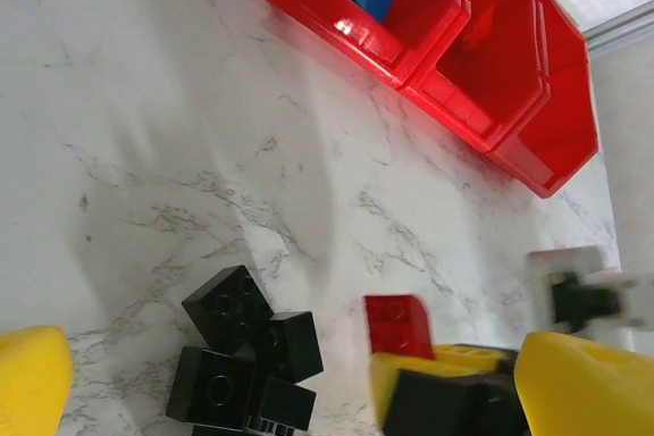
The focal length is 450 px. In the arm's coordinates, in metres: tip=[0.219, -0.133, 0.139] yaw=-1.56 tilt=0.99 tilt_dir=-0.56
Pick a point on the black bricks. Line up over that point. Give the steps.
Black bricks: pixel (240, 375)
Where the gripper would land: (102, 340)
Gap right in the picture: about 0.057 m
Gap up in the picture: about -0.015 m
Picture right, in the arm's axes = (cos(yaw), sin(yaw)) = (cos(-1.56), sin(-1.56)) = (0.011, -1.000)
Picture up, in the arm's axes = (-sin(yaw), cos(yaw)) = (1.000, 0.011)
Move = gap right * picture right + gap up * picture up = 0.057 * (0.011, -1.000) + (-0.015) * (1.000, 0.011) = (-0.014, -0.057) m
Goal = tip + move = (0.219, -0.133) + (-0.014, -0.057) = (0.205, -0.190) m
Length of the move = sqrt((-0.014)^2 + (-0.057)^2) = 0.059 m
Lined up to begin with (within 0.02 m)? 0.059 >= 0.02, so no
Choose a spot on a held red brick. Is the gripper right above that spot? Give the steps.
Held red brick: pixel (399, 324)
Where the gripper would land: (102, 340)
Gap right in the picture: about 0.152 m
Gap up in the picture: about 0.010 m
Picture right, in the arm's axes = (cos(yaw), sin(yaw)) = (cos(-1.56), sin(-1.56)) = (0.011, -1.000)
Picture up, in the arm's axes = (-sin(yaw), cos(yaw)) = (1.000, 0.011)
Move = gap right * picture right + gap up * picture up = 0.152 * (0.011, -1.000) + 0.010 * (1.000, 0.011) = (0.012, -0.152) m
Goal = tip + move = (0.219, -0.133) + (0.012, -0.152) = (0.231, -0.285) m
Length of the move = sqrt(0.012^2 + (-0.152)^2) = 0.152 m
Lined up (within 0.02 m)? 0.152 >= 0.02, so no
